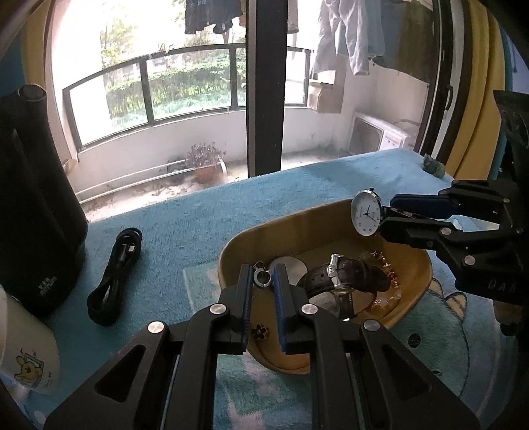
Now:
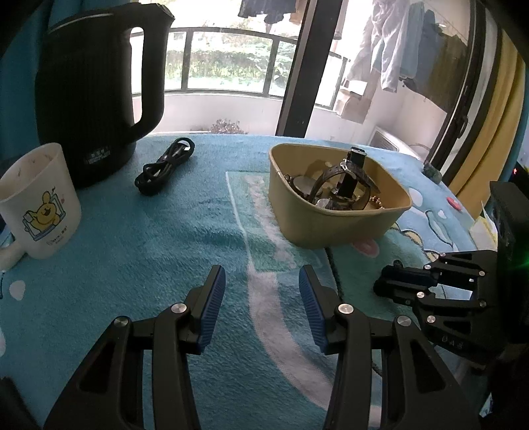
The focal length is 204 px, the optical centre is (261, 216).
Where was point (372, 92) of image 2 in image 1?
[343, 79]
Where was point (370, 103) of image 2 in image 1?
[343, 89]
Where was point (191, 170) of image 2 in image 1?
[143, 277]
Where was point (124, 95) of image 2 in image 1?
[39, 213]
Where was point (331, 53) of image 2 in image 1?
[290, 48]
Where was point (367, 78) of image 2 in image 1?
[334, 66]
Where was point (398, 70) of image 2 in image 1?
[366, 50]
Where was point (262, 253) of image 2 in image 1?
[241, 393]
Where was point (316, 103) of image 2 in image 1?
[287, 103]
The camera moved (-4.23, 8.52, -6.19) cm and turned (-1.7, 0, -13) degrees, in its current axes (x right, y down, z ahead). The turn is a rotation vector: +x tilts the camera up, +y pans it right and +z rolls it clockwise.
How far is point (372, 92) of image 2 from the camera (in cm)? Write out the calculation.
Same point in image 1: (343, 79)
Lens distortion: too large to triangulate
Depth ≈ 155.0 cm
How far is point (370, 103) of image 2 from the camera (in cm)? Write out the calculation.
Same point in image 1: (343, 89)
Lens distortion: too large to triangulate
Depth ≈ 163.8 cm
